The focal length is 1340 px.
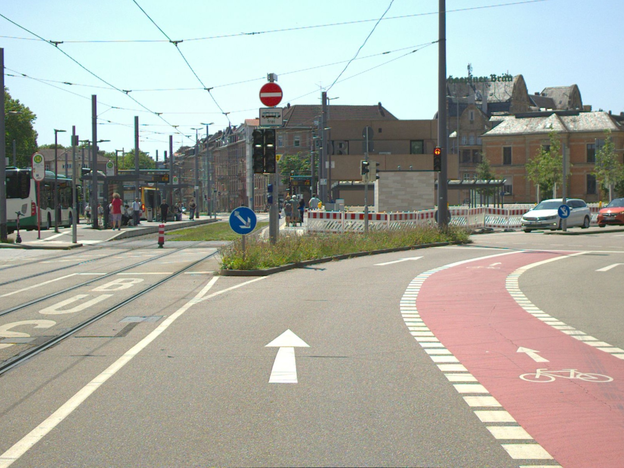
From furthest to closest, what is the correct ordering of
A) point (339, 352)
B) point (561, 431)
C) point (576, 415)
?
point (339, 352) > point (576, 415) > point (561, 431)

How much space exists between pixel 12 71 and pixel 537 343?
3773 centimetres

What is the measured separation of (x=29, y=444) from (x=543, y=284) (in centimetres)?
1839

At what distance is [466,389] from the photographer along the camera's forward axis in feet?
37.4

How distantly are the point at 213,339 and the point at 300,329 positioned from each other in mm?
1680

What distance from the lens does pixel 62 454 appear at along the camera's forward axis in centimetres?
847

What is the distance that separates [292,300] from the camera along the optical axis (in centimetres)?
2203

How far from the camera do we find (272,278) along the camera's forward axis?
89.4 feet

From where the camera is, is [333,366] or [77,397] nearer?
[77,397]

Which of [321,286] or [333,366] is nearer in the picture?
[333,366]

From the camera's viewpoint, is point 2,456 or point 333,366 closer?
point 2,456

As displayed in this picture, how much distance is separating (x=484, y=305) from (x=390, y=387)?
995 cm

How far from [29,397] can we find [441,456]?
3.97m

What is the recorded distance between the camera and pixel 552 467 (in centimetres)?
817

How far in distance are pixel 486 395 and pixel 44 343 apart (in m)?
6.09

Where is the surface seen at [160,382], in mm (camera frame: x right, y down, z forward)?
(-1347, 1305, 11862)

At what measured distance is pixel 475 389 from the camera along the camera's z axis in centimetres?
1140

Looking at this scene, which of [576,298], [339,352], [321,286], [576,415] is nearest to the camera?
[576,415]

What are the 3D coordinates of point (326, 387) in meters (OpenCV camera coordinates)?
(0.13, 1.32, 11.61)

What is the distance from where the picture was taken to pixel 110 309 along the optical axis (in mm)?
19818

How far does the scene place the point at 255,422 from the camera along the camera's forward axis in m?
9.71

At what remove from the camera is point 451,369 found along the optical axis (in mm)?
12746

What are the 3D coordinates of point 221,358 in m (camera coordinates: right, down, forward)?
(-0.92, 1.27, 13.70)
